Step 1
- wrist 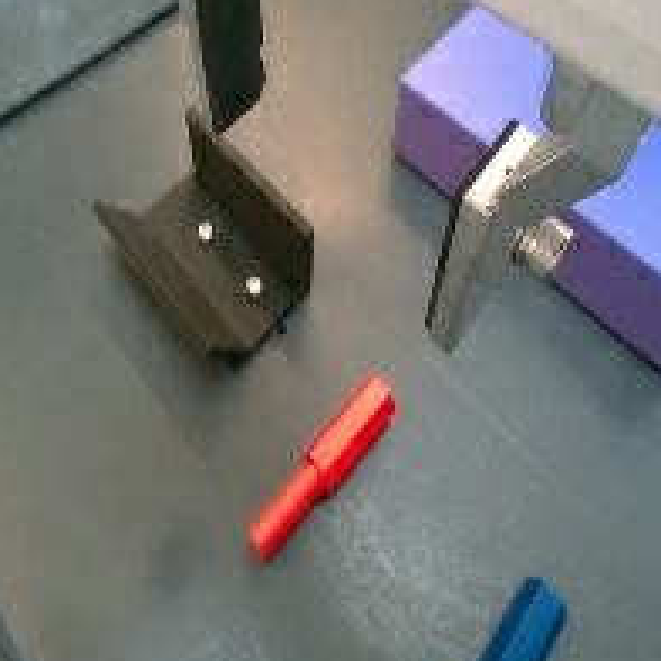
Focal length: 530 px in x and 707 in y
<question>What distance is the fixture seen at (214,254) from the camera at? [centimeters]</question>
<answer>about 36.0 cm</answer>
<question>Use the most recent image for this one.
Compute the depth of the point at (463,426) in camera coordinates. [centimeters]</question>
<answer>about 32.5 cm</answer>
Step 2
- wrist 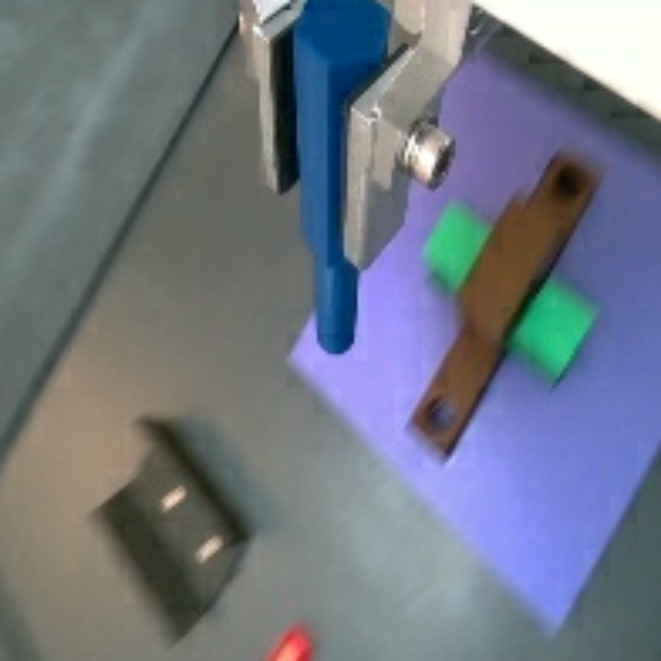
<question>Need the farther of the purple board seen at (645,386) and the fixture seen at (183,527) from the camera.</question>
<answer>the fixture</answer>
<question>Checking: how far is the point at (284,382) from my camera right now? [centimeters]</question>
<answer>about 47.6 cm</answer>
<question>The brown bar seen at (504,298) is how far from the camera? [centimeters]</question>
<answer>about 30.2 cm</answer>
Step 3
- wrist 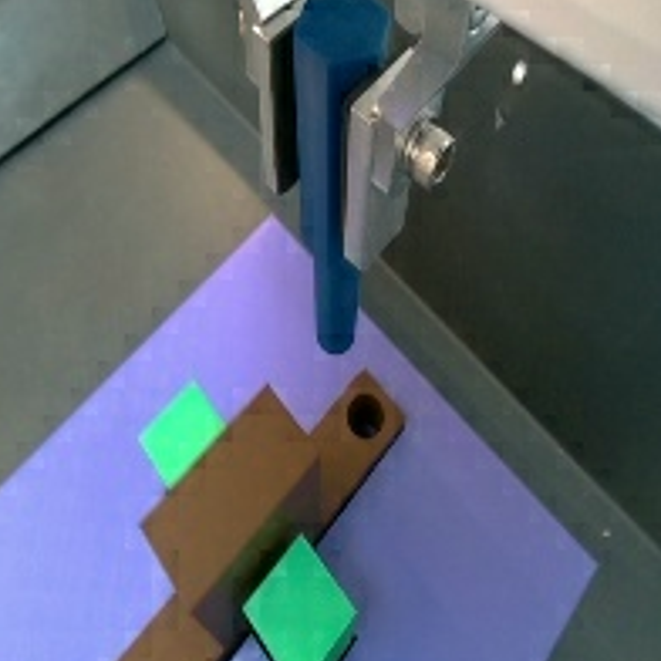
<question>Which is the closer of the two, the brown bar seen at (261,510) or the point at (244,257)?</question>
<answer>the brown bar seen at (261,510)</answer>
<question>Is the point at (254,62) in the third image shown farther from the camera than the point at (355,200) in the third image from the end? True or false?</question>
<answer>false</answer>
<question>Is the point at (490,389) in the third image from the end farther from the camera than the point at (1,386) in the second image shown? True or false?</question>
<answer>false</answer>
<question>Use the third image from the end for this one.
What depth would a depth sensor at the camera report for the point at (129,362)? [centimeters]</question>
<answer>about 33.0 cm</answer>
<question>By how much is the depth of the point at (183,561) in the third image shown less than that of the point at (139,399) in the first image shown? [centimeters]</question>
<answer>14.3 cm</answer>
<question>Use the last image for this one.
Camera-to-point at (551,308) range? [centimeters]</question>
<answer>about 30.8 cm</answer>
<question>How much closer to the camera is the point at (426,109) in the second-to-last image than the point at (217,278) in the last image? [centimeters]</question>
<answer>20.7 cm</answer>
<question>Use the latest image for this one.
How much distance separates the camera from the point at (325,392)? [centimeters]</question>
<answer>about 28.9 cm</answer>
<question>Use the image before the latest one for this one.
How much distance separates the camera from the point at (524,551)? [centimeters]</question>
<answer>about 35.4 cm</answer>
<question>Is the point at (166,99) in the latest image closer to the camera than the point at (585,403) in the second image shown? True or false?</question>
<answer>false</answer>
